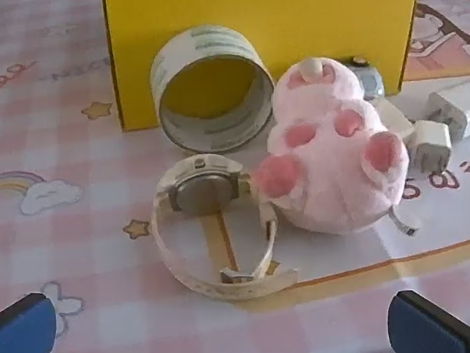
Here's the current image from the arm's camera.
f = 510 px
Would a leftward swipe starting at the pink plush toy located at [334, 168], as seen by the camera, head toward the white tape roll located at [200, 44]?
Yes
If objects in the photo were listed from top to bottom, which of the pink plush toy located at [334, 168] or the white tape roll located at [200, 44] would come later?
The pink plush toy
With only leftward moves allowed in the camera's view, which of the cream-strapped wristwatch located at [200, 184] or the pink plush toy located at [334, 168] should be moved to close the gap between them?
The pink plush toy
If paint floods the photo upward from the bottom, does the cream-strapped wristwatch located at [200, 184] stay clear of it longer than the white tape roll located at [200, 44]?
No
